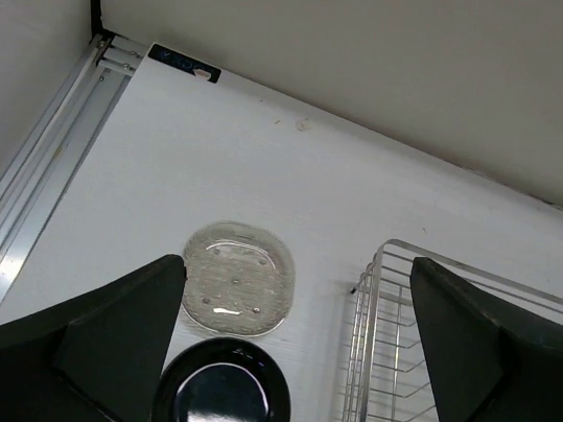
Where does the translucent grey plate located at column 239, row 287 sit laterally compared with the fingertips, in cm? 8.5 cm left.
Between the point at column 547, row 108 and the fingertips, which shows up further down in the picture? The fingertips.
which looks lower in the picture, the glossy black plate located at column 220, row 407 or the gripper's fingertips The glossy black plate located at column 220, row 407.
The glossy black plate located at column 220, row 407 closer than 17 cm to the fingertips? No.
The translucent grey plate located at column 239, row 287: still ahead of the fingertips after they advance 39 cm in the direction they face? No.
